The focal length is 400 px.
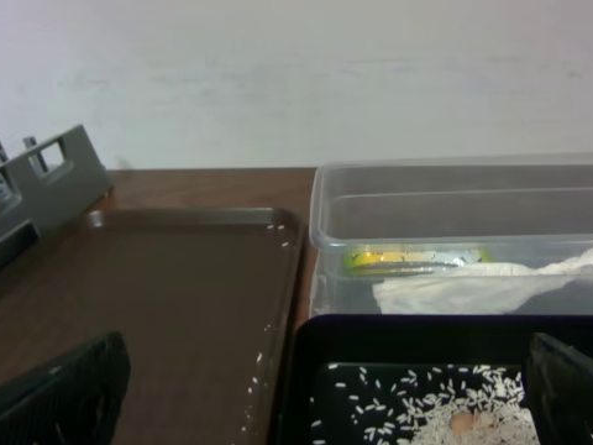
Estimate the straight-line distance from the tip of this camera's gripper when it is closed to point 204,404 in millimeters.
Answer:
216

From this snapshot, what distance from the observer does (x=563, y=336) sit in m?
0.27

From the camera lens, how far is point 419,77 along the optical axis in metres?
0.53

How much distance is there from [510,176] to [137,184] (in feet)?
1.66

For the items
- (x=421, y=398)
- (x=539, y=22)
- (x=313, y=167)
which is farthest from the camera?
(x=313, y=167)

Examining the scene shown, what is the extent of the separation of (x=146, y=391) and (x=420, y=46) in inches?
19.38

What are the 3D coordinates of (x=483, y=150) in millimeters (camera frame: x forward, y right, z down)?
(563, 271, -105)

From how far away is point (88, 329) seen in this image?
1.153 feet

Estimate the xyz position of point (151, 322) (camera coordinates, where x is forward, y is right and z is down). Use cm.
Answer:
(35.4, -12.5, 8.6)

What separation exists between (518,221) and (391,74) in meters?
0.27

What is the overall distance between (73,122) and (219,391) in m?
0.54

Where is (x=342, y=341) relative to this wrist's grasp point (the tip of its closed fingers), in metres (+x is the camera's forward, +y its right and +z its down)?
(0.194, 0.028, 0.052)

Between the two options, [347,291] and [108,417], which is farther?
[347,291]

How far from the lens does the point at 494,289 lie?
294 millimetres

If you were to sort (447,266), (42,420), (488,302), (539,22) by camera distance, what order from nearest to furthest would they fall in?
(42,420) → (488,302) → (447,266) → (539,22)

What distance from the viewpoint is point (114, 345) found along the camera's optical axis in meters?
0.09

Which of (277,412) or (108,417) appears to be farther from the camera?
(277,412)

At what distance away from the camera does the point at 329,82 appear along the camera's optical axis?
21.74 inches

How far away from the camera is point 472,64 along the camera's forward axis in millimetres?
511

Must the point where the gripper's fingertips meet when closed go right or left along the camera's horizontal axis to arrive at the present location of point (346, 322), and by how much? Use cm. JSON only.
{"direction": "right", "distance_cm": 3.0}

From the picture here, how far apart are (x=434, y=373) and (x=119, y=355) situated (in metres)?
0.24

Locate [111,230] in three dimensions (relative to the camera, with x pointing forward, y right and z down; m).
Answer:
(0.498, -0.223, 0.010)

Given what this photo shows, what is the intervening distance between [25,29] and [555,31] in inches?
28.12

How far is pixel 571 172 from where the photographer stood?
33.9 cm

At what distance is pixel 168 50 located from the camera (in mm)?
566

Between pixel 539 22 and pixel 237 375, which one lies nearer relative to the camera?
pixel 237 375

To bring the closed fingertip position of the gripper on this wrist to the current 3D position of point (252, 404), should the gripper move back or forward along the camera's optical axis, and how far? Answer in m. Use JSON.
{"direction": "forward", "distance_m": 0.180}
